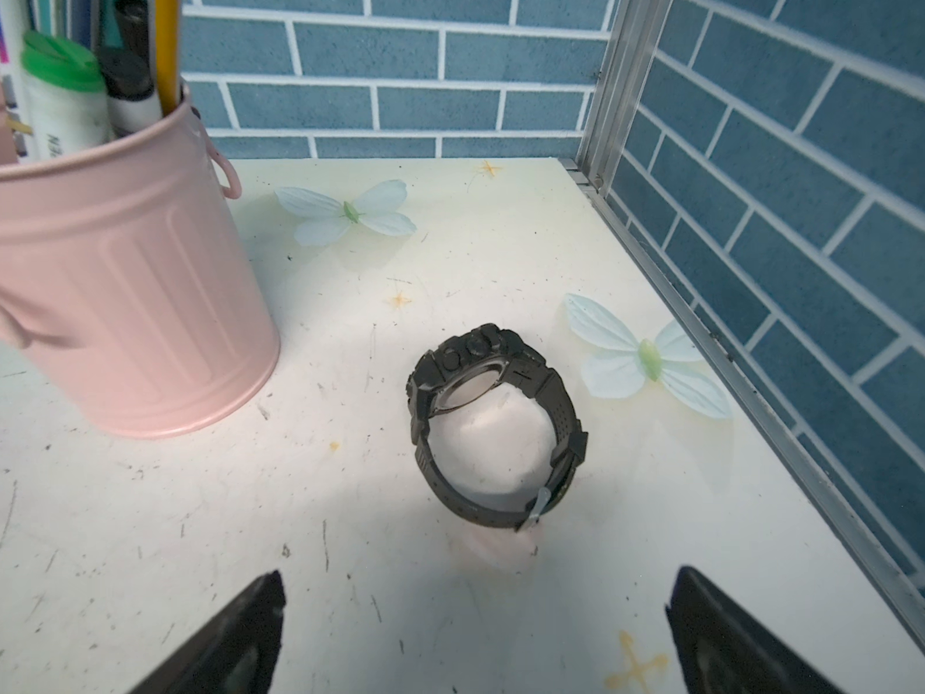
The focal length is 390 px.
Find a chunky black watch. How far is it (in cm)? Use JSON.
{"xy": [485, 353], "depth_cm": 17.4}
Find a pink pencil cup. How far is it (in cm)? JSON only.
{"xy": [84, 253], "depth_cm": 12.3}
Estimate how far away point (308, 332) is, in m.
0.234
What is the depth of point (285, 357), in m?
0.220
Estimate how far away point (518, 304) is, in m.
0.270
